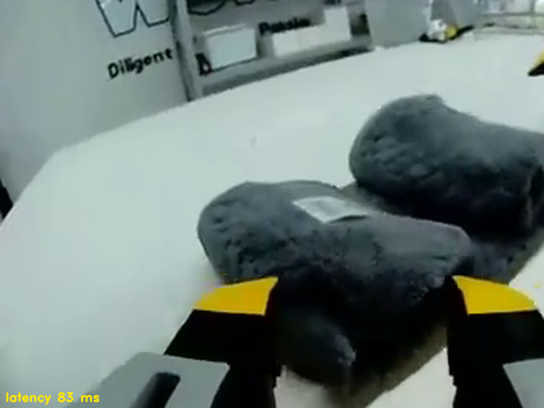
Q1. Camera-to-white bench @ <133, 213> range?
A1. 38.8 cm

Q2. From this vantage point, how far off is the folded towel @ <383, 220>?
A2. 19.3 cm

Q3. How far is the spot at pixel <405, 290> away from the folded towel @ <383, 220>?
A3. 5.8 cm

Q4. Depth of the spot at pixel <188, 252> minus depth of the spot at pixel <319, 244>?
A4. 12.0 cm

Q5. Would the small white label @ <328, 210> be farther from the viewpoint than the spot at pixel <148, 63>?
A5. no

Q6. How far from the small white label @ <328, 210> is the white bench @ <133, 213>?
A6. 27.3 cm

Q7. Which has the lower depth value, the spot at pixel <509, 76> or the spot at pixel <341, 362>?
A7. the spot at pixel <341, 362>

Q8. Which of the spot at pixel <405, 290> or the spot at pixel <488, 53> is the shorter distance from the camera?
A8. the spot at pixel <405, 290>

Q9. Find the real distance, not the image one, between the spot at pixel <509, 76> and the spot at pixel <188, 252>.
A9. 64.9 cm

